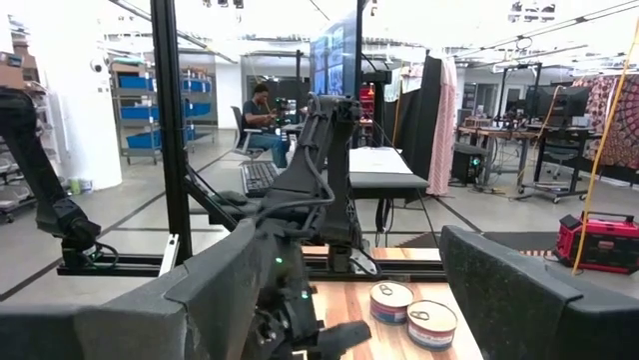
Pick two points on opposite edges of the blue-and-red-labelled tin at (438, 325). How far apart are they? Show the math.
Real size ≈ 7.8 cm
Edge pixels: (408, 325), (456, 325)
Size in pixels = 456 − 408 = 48 px
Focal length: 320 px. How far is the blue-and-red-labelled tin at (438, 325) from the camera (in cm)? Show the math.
Depth = focal length × real size ÷ size in pixels = 320 × 7.8 ÷ 48 = 52.0 cm
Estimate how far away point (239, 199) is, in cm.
102.0
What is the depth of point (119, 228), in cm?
284.3
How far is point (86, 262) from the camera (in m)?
0.719
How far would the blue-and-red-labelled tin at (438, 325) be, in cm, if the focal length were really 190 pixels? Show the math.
Depth = focal length × real size ÷ size in pixels = 190 × 7.8 ÷ 48 = 30.9 cm
